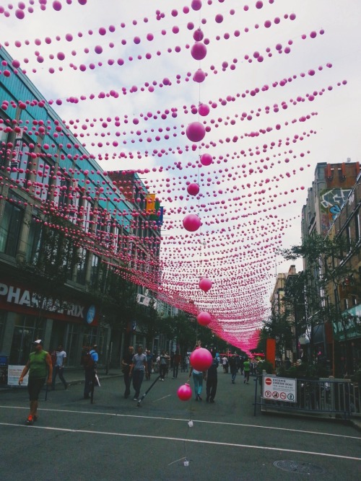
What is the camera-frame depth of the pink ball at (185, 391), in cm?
683.2
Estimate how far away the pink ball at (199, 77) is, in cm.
694.5
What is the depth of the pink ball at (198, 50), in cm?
621.1
